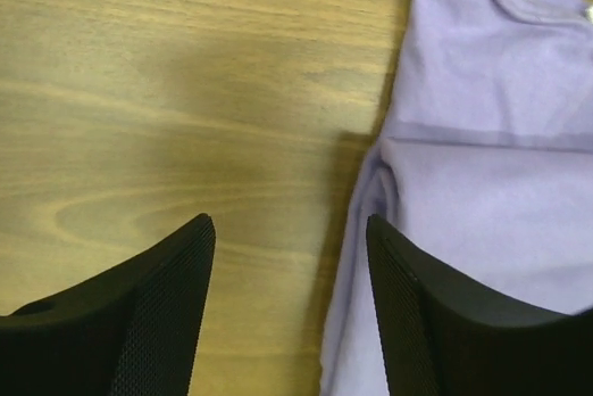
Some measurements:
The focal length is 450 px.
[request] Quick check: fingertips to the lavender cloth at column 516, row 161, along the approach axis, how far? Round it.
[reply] 5 centimeters
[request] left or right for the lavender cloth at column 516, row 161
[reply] right
